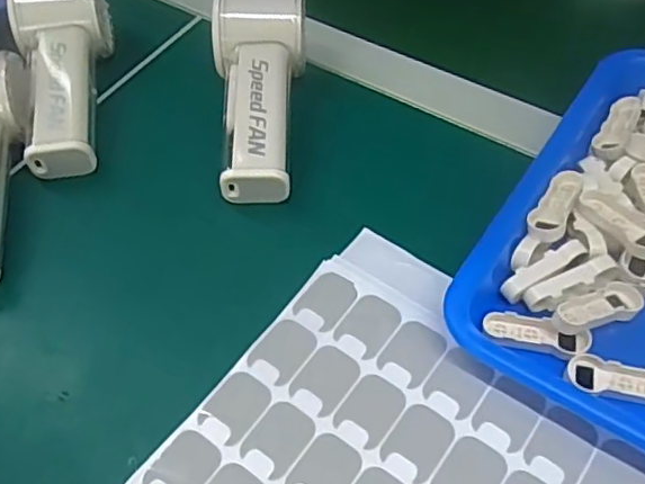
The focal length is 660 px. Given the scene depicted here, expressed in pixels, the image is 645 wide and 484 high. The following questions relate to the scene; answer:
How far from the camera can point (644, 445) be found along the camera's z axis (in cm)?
30.2

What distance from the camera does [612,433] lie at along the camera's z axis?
0.999 ft

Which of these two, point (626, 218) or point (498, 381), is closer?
point (498, 381)

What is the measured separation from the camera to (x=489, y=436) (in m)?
0.31

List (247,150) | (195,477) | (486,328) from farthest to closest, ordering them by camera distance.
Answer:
(247,150)
(486,328)
(195,477)

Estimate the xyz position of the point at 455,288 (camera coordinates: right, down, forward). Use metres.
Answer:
(0.066, 0.023, 0.331)

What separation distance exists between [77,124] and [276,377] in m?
0.20

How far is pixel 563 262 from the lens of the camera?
1.142ft

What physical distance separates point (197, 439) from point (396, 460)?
93 mm

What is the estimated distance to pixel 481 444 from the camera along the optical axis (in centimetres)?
30.5

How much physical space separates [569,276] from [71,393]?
10.20 inches

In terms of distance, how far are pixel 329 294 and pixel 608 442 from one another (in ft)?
0.49

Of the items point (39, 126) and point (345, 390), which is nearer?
point (345, 390)

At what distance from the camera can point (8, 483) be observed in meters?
0.30

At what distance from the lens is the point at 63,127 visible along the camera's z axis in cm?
39.8

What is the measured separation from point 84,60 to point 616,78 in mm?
338

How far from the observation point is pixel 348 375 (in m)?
0.33

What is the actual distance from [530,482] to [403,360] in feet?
0.26

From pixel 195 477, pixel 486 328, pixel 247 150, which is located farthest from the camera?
pixel 247 150

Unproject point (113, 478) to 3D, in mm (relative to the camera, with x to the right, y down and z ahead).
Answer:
(-96, 109, 298)

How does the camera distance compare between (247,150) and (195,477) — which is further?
(247,150)

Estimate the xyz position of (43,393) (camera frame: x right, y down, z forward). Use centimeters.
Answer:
(-13.9, 7.6, 32.3)

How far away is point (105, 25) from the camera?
45.8 cm
